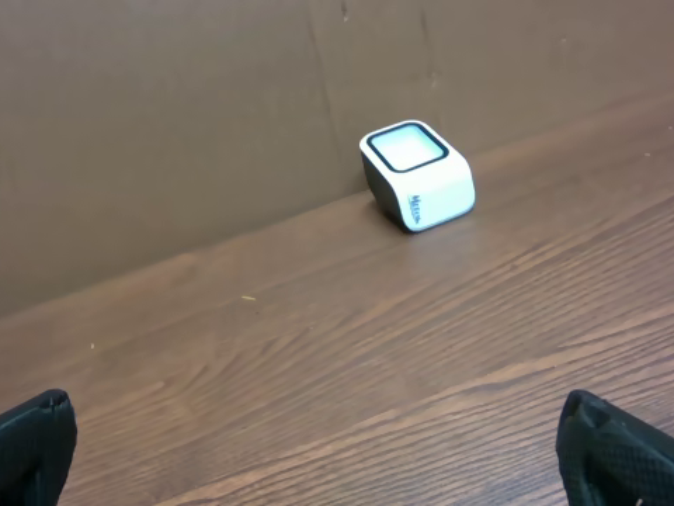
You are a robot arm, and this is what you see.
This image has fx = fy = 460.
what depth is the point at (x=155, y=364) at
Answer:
41.6 centimeters
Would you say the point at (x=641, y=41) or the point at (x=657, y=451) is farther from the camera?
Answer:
the point at (x=641, y=41)
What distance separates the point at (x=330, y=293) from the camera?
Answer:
45.2 centimeters
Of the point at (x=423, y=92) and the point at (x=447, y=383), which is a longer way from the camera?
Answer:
the point at (x=423, y=92)
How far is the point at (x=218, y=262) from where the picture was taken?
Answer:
57.0 centimeters
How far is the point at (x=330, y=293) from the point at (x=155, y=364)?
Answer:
17.9 centimeters
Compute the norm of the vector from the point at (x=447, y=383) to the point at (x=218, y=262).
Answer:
34.5 centimeters
